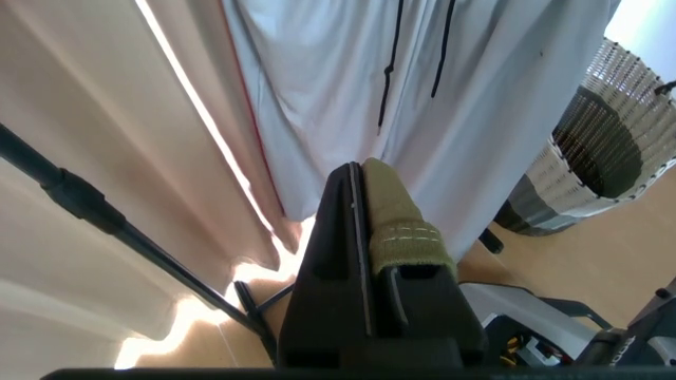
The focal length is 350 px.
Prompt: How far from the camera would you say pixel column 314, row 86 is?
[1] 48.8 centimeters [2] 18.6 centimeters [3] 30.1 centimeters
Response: 1

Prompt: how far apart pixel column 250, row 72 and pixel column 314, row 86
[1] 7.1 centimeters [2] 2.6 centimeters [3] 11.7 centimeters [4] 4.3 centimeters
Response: 3

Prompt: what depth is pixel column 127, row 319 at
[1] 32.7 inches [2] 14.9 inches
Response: 1

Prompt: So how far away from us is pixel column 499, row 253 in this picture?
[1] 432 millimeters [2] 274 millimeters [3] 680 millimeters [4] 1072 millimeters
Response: 4

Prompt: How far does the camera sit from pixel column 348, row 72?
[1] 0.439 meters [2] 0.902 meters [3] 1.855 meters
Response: 1

